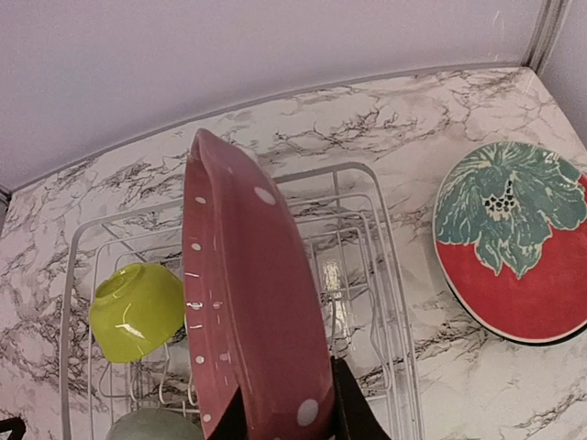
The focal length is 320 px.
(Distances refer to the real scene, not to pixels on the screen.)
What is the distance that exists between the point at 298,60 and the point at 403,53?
165mm

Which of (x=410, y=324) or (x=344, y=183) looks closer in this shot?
(x=410, y=324)

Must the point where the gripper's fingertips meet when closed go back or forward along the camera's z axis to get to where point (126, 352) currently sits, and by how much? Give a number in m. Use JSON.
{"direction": "forward", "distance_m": 0.132}

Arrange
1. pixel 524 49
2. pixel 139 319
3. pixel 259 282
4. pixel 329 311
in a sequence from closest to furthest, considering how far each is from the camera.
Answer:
pixel 259 282 < pixel 139 319 < pixel 329 311 < pixel 524 49

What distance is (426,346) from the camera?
0.902ft

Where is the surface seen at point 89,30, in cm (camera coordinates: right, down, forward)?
(-27.1, -25.9, 32.6)

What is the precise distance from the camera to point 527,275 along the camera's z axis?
0.784ft

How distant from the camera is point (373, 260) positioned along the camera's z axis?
323mm

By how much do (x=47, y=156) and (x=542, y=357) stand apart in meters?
0.860

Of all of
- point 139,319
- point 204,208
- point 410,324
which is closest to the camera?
point 204,208

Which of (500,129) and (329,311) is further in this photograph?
(500,129)

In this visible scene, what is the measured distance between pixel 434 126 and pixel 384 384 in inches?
12.82

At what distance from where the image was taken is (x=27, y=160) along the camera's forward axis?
1.689ft

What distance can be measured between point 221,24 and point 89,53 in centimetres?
20.2

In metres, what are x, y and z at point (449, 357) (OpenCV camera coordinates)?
(0.163, 0.139, 0.264)

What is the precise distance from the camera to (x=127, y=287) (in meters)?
0.244

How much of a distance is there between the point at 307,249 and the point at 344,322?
0.090m

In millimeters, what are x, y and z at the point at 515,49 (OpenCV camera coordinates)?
(402, -294, 398)

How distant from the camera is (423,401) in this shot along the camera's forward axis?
0.826ft

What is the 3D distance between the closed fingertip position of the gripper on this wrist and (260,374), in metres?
0.036

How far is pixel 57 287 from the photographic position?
15.82 inches

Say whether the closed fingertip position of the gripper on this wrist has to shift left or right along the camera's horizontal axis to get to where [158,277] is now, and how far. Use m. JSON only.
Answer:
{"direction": "left", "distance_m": 0.112}

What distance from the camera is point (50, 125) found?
1.493 feet

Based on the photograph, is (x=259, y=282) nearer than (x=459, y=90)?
Yes

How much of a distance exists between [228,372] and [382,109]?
15.19 inches

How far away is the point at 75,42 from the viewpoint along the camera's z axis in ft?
1.101

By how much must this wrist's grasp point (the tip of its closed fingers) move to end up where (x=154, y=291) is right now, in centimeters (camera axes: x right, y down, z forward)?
(-11.1, 1.1, 15.2)
